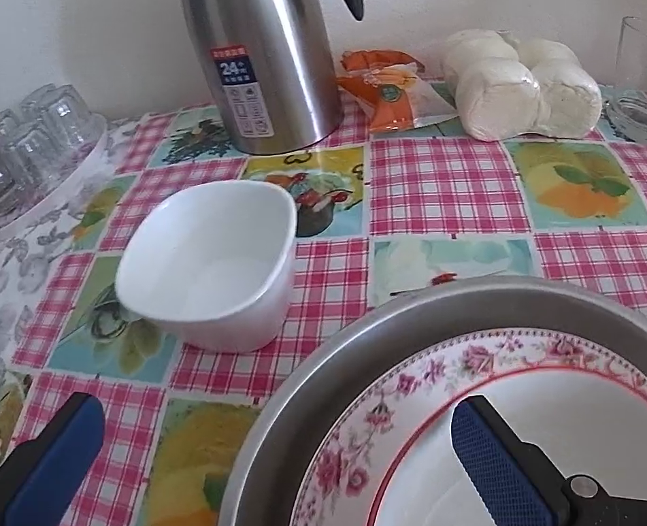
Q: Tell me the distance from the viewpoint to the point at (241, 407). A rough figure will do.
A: About 23 centimeters
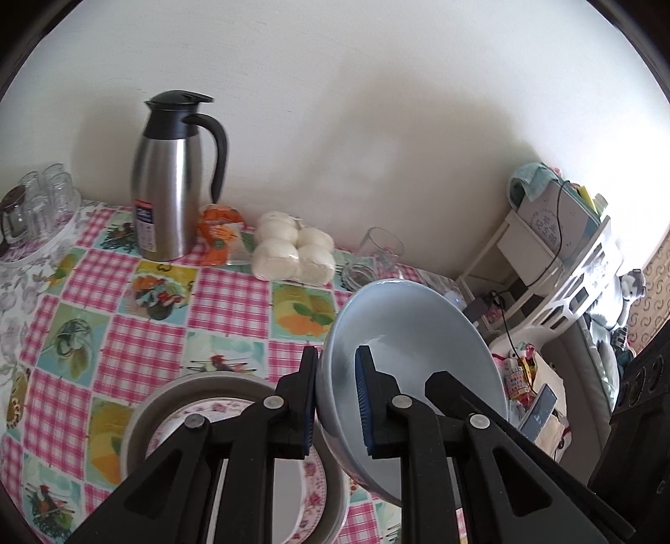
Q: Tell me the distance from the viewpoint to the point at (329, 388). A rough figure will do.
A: About 9 centimeters
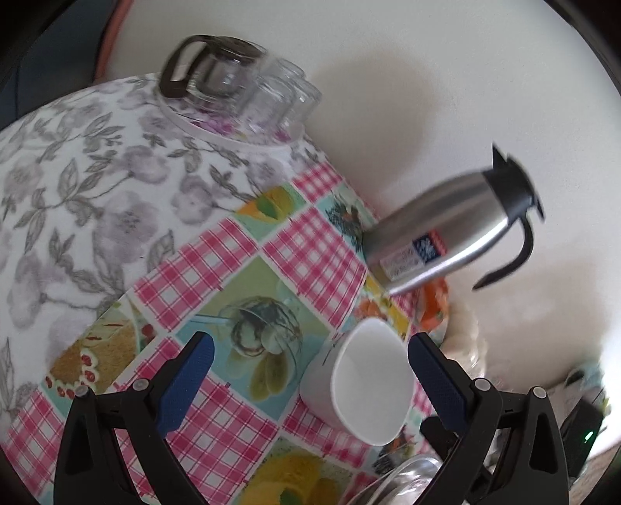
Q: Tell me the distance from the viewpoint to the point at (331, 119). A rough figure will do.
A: About 40 centimeters
